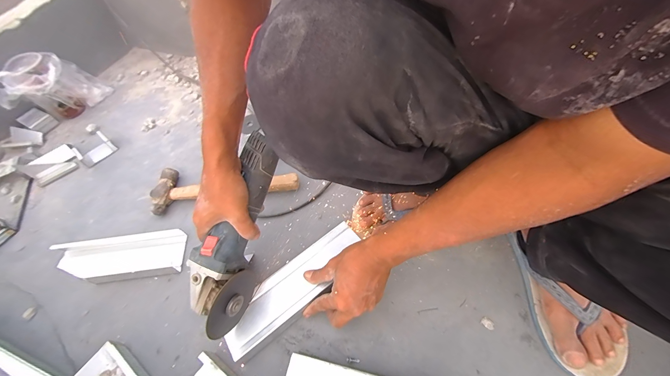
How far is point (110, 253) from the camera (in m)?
0.512
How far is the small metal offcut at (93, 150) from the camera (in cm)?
68.7
